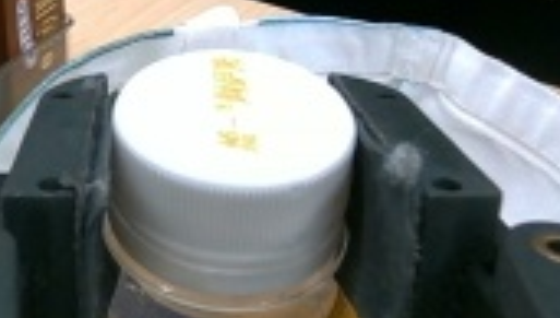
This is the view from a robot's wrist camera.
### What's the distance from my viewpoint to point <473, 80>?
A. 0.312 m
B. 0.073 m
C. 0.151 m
A. 0.312 m

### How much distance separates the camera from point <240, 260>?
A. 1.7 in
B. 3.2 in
B. 3.2 in

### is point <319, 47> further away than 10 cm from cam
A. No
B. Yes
B. Yes

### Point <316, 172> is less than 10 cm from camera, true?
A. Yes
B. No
A. Yes

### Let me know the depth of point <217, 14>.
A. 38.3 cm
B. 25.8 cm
B. 25.8 cm

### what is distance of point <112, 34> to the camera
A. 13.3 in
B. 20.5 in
B. 20.5 in

